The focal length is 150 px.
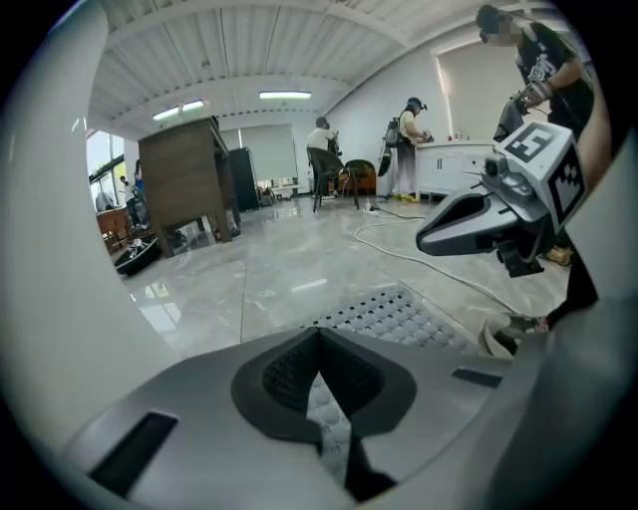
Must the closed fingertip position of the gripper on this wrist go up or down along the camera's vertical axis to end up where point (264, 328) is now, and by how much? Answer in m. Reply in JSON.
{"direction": "down", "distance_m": 0.094}

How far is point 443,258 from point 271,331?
0.576 meters

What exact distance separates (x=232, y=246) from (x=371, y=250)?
70.0cm

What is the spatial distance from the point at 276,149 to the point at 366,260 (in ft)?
17.452

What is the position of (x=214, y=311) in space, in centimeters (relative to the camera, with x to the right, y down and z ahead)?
(-25.8, 14.0, 32.7)

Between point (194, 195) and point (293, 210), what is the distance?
3.738ft

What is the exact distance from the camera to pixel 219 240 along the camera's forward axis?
0.912 meters

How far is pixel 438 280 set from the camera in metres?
0.347

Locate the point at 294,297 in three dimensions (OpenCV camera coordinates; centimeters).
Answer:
(-5.5, 10.2, 36.1)

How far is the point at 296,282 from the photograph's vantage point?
16.54 inches

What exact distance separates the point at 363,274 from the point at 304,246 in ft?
1.033

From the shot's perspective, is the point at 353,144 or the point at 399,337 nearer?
the point at 399,337

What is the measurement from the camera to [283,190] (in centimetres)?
454.7

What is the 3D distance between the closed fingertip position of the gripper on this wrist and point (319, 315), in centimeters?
20.5

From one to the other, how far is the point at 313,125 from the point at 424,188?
15.108 feet

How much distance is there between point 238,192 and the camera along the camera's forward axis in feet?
7.238

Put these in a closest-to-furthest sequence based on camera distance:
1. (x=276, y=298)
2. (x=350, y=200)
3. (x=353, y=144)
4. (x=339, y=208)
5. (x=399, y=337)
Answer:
1. (x=399, y=337)
2. (x=276, y=298)
3. (x=339, y=208)
4. (x=350, y=200)
5. (x=353, y=144)

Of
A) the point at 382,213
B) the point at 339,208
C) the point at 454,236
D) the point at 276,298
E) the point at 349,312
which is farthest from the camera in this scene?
the point at 339,208

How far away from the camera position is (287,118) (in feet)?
12.573

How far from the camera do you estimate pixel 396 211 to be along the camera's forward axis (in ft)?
4.024

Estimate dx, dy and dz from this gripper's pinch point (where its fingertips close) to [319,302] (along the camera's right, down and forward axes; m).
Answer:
(-0.002, 0.053, 0.228)

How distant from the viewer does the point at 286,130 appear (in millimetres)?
4049

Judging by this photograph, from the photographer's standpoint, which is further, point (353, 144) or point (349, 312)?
point (353, 144)

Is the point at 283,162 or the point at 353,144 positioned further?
the point at 283,162

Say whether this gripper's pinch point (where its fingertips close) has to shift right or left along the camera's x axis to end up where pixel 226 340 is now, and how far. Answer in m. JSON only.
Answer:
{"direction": "left", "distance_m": 0.188}

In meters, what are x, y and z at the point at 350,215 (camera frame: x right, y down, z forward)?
(0.266, -0.323, 1.167)

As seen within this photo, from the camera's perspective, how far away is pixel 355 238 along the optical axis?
2.254 ft
